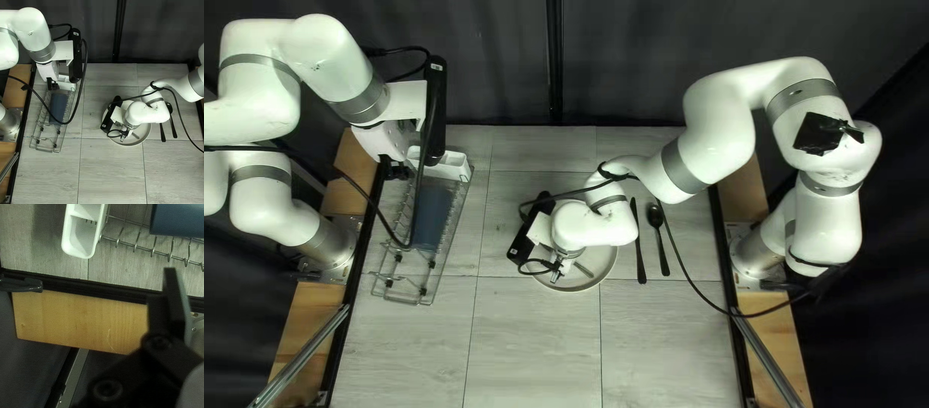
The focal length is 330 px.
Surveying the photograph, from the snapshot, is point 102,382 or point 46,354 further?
point 46,354

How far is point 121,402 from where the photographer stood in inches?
3.78

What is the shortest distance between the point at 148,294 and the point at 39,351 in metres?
0.320

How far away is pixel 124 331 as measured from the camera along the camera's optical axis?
0.620 meters

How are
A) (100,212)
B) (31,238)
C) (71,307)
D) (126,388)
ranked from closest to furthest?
(126,388) < (100,212) < (31,238) < (71,307)

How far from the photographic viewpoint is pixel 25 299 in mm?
627

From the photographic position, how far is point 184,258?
506 millimetres

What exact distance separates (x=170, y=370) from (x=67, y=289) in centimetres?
49.7

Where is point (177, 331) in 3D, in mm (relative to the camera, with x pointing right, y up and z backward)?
(26, -9, -109)

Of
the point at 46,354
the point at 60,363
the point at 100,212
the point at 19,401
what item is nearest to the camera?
the point at 100,212

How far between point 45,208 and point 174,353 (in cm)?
46.4

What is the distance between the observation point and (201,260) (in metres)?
0.506

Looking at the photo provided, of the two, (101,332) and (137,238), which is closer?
(137,238)

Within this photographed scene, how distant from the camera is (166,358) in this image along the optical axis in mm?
99

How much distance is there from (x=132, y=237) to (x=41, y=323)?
0.848 feet

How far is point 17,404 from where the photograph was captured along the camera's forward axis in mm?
667

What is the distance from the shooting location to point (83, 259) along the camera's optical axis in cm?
55.4

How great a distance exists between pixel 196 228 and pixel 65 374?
21.90 inches

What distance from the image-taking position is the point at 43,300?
61.9 cm

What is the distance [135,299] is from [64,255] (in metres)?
0.142

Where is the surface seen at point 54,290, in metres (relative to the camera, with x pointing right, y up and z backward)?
(-0.082, 0.029, -0.586)

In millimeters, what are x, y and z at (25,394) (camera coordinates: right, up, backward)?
(-152, -176, -694)

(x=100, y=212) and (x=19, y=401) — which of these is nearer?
(x=100, y=212)
